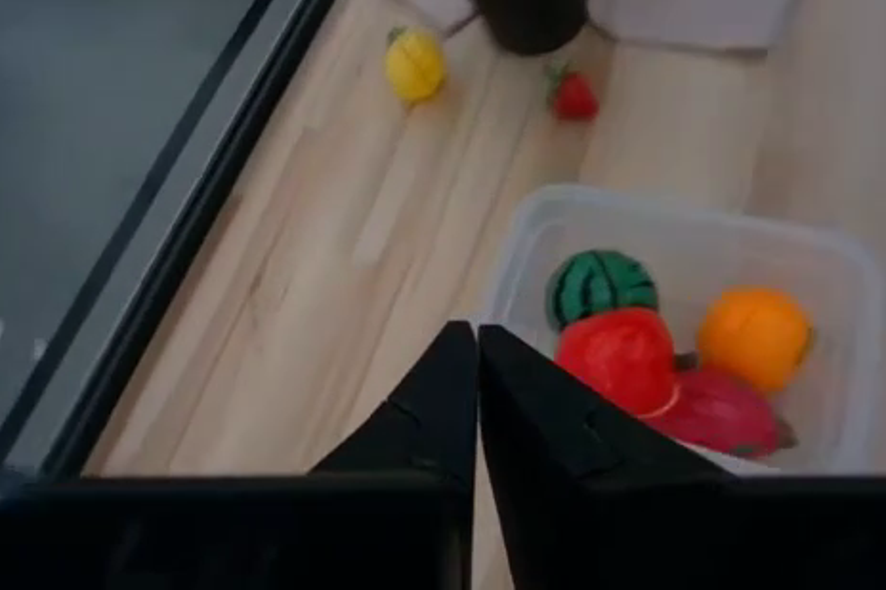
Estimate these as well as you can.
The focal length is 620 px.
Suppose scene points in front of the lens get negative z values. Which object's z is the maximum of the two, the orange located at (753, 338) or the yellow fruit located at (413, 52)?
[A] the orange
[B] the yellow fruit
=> A
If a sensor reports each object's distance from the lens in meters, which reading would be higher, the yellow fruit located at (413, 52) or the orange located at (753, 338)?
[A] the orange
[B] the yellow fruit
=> B
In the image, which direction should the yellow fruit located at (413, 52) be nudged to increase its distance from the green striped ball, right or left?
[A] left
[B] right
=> A
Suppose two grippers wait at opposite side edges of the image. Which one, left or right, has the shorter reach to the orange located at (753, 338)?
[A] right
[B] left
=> A
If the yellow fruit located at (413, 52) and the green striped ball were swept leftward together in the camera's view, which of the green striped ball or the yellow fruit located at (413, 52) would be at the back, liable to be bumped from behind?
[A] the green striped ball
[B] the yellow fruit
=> A
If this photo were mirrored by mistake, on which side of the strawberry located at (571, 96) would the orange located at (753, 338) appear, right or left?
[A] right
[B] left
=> B
